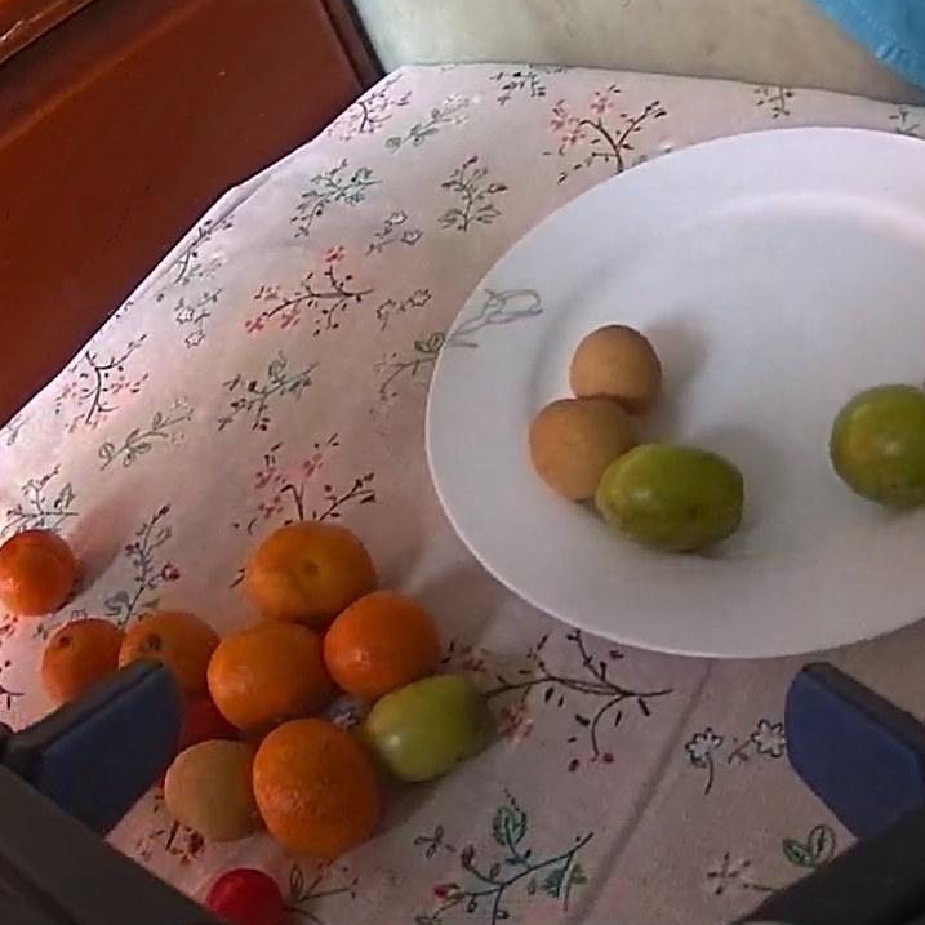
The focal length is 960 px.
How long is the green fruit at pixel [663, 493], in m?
0.036 metres.

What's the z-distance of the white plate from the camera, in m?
0.290 metres.

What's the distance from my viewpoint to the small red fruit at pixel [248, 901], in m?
0.201 metres.

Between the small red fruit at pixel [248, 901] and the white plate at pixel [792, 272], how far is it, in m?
0.238 metres.

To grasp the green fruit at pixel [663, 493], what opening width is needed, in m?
0.025 metres.

